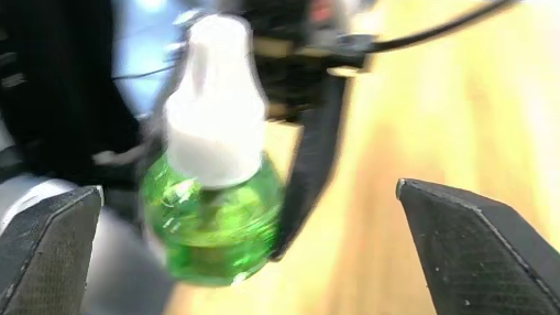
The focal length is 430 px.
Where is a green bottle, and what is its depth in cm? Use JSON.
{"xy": [211, 192], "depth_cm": 11.7}
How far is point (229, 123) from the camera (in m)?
0.103
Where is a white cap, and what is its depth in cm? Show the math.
Pixel: (217, 108)
Edges: (215, 14), (215, 187)
Span in the image = 187 − 14 = 173 px
Physical span ≈ 4.4 cm
Depth = focal length × physical span ÷ span in the image = 430 × 4.4 ÷ 173 = 10.9 cm
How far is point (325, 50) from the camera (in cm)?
15.7
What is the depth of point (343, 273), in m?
0.276
